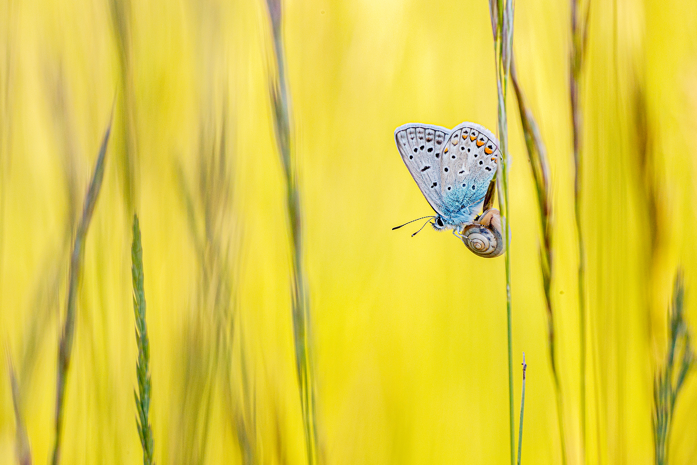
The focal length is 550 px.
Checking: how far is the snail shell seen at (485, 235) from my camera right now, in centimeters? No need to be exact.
9

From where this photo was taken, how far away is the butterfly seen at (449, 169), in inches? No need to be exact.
4

